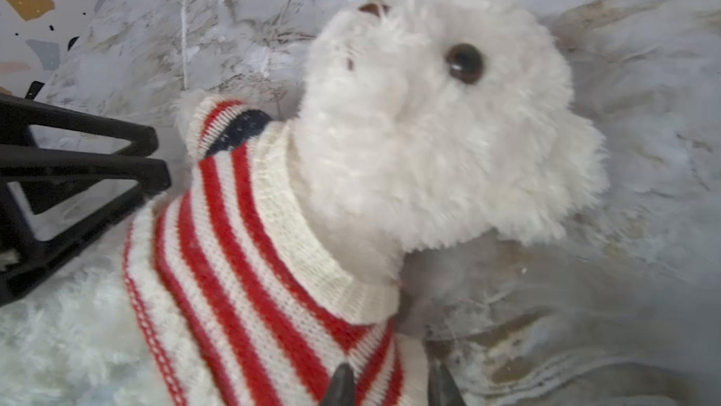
(1) Turned a quarter turn clockwise, would the black bead eye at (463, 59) sit above the teddy bear in the picture?
Solution: no
(2) Which one, the black bead eye or the teddy bear, is not the leftmost of the two?
Solution: the black bead eye
